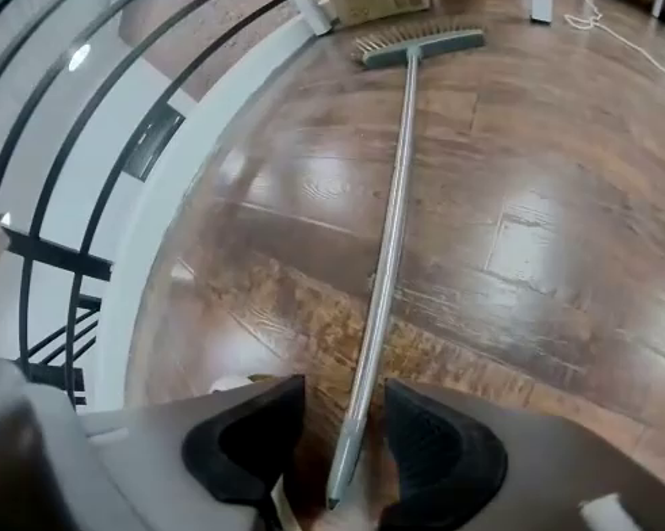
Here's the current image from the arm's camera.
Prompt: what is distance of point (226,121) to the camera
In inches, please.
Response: approx. 22.4 in

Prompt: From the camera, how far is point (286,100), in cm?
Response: approx. 41.6 cm

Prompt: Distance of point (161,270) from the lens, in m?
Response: approx. 0.476 m

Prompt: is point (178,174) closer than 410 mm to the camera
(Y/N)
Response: N

